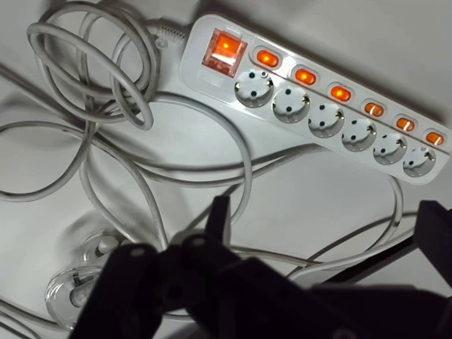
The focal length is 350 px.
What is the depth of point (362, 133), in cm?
38.9
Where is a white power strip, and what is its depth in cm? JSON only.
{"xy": [240, 68], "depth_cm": 33.0}
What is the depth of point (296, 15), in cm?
34.7
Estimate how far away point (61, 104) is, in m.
0.35
